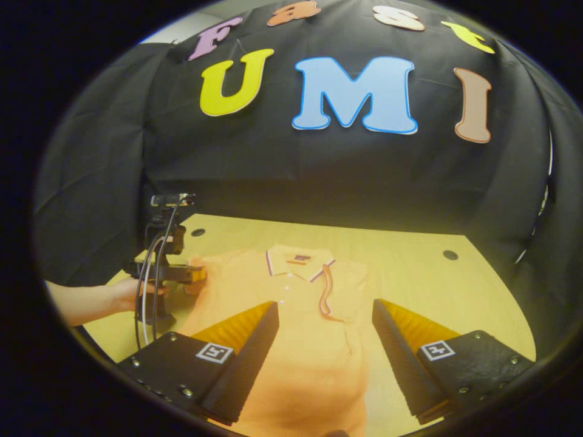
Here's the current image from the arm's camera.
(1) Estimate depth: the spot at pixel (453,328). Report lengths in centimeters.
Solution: About 20.4 cm.
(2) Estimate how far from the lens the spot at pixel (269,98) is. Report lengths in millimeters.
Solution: About 478 mm.
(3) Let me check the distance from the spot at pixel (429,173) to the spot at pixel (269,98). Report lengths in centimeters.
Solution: About 53.6 cm.
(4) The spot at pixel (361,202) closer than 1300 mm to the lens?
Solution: Yep.
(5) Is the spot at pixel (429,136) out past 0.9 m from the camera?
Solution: Nope.
